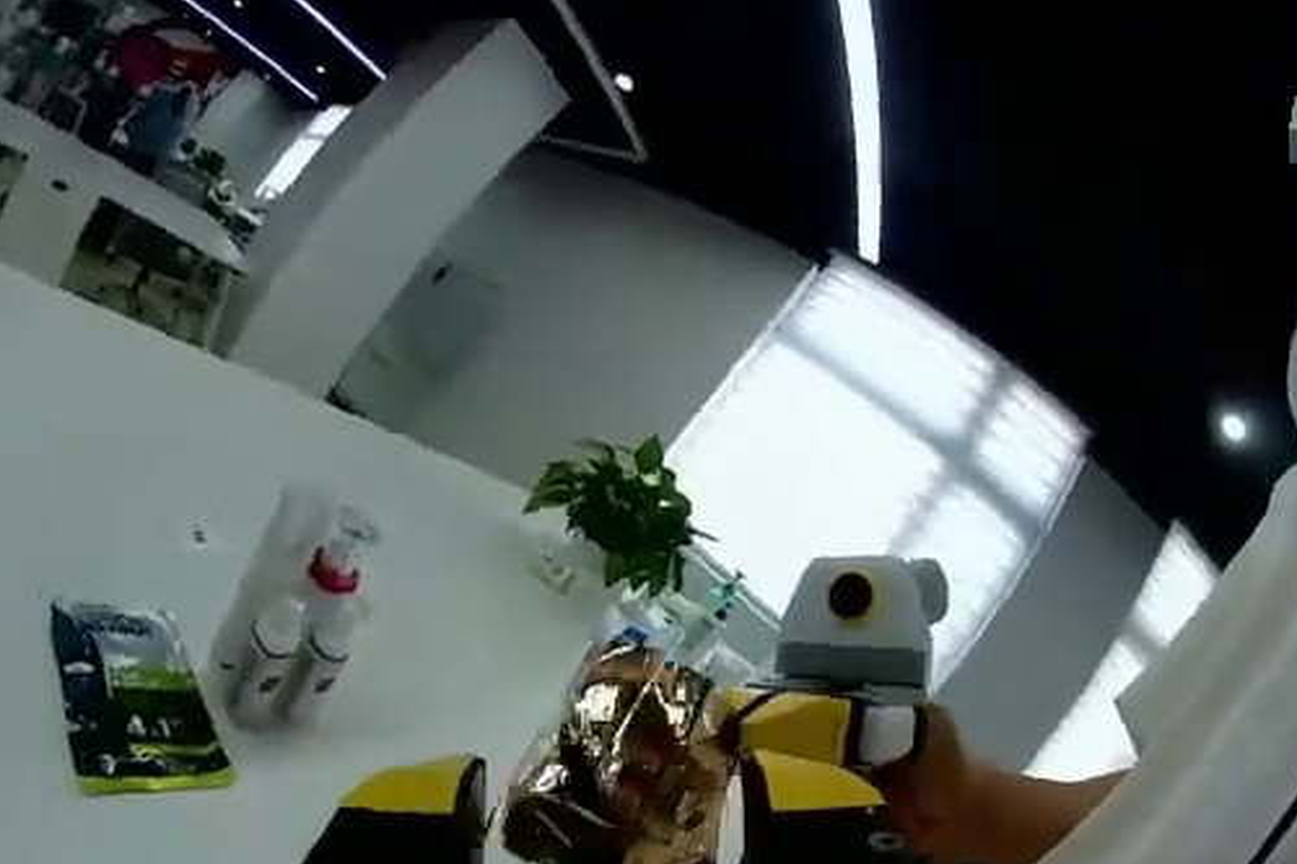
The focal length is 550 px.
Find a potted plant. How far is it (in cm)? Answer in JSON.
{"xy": [621, 502], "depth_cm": 108.0}
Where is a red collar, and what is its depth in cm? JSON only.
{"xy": [338, 587], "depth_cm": 34.2}
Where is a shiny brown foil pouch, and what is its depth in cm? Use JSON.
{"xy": [621, 774], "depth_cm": 11.0}
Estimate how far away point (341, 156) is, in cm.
206.4
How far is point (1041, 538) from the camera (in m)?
1.977
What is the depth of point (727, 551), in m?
2.507
